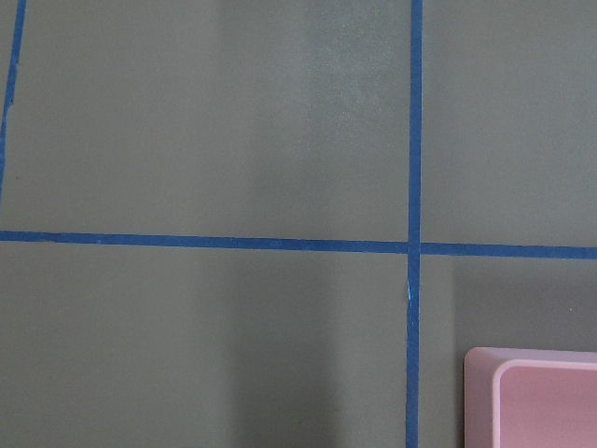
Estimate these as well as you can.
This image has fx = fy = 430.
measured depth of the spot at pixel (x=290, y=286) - 38.4cm
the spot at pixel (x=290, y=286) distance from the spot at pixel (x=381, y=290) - 8.0cm
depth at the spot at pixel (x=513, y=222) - 37.0cm
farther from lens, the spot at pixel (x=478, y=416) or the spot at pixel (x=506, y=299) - The spot at pixel (x=506, y=299)
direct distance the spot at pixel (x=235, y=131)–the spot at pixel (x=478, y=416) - 30.7cm
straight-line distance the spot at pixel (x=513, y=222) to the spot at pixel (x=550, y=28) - 18.0cm
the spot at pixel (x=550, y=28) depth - 38.5cm
